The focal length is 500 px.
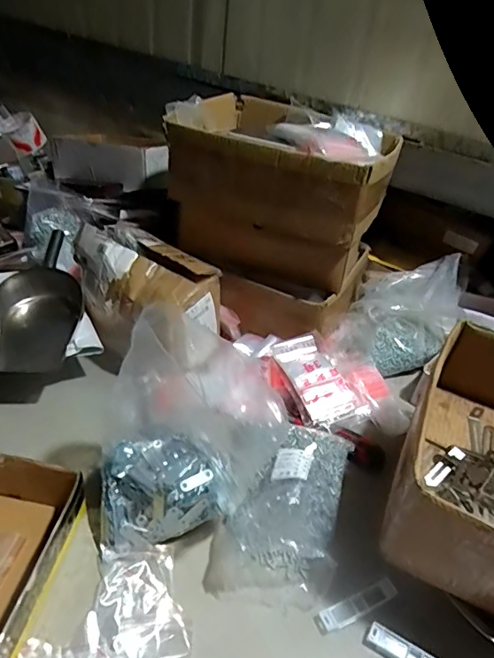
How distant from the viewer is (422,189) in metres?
0.84

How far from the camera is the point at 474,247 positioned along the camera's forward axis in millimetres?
931

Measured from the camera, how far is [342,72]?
849 mm

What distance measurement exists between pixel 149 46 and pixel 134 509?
3.125 feet

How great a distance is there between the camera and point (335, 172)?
0.67 metres

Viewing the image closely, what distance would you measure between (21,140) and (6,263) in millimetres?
455

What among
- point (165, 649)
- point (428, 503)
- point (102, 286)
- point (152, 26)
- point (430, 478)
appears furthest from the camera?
point (152, 26)

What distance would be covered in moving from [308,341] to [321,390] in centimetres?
9.6

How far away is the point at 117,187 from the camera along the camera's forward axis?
94.7cm

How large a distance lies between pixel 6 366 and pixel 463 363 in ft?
1.98

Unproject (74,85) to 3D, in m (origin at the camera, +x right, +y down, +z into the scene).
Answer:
(-0.435, -0.615, 1.252)

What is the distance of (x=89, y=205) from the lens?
34.96 inches

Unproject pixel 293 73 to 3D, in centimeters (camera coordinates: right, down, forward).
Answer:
(8.5, -46.5, 90.2)

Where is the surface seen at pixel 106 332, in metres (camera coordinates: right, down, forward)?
(-0.215, 0.006, 0.759)

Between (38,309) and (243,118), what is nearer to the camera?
(38,309)

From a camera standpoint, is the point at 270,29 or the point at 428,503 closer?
the point at 428,503

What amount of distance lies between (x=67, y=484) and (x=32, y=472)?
4.2cm

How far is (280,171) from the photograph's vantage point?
688mm

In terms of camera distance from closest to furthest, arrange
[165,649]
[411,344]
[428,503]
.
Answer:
[428,503]
[165,649]
[411,344]

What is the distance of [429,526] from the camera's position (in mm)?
451

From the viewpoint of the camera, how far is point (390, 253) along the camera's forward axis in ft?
3.33

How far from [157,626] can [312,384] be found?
1.223 feet
